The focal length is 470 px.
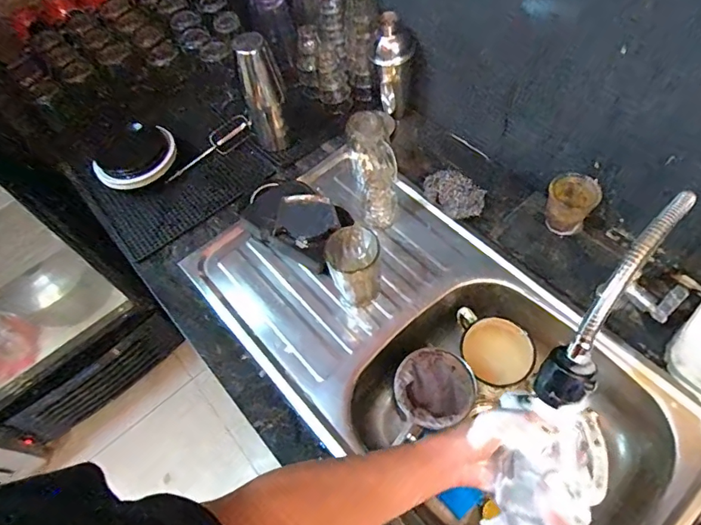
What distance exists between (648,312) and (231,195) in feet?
2.40

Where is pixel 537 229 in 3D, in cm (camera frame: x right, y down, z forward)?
(31.2, -5.6, 78.3)

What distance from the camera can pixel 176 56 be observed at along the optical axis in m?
0.98

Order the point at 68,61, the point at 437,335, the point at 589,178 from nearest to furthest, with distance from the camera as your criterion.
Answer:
the point at 589,178, the point at 437,335, the point at 68,61

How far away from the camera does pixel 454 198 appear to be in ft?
2.54

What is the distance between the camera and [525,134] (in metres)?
0.78

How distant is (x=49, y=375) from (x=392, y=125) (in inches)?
46.77

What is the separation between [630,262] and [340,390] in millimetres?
419

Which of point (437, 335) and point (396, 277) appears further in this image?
point (437, 335)

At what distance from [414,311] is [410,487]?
29.6 cm

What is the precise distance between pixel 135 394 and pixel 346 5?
1331 millimetres

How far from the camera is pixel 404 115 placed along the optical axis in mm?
935

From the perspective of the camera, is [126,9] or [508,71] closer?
[508,71]

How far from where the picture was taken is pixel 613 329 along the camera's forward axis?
2.234ft

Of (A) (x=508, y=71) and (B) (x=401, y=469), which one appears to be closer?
(B) (x=401, y=469)

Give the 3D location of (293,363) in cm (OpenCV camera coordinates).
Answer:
(-8.6, 15.4, 71.4)

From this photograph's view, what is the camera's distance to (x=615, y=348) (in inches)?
26.55

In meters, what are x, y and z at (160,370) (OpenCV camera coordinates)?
(-0.634, 0.361, 1.582)

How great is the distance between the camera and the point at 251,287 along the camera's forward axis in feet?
2.55

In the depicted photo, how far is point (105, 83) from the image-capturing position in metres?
1.01

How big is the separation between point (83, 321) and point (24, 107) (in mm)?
636

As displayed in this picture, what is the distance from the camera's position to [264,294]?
2.527ft

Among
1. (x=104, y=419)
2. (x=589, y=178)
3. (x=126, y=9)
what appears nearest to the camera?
(x=589, y=178)
